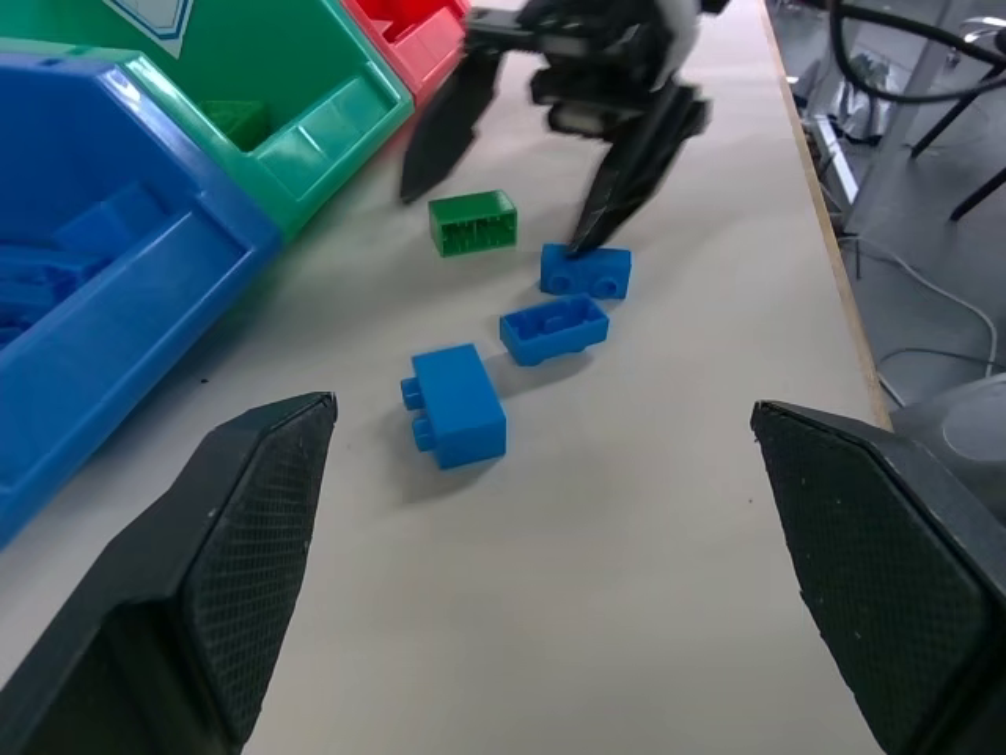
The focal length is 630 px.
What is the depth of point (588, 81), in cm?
23.7
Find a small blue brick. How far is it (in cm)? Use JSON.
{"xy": [459, 423], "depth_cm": 16.8}
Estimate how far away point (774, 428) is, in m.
0.097
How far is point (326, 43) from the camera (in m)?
0.278
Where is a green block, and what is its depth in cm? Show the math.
Location: (469, 224)
Edge pixels: (431, 230), (516, 216)
Size in pixels = √((516 − 431)² + (230 − 216)²) = 86 px
Actual size ≈ 3.5 cm
Distance = focal length × actual size ÷ size in pixels = 630 × 3.5 ÷ 86 = 25.6 cm
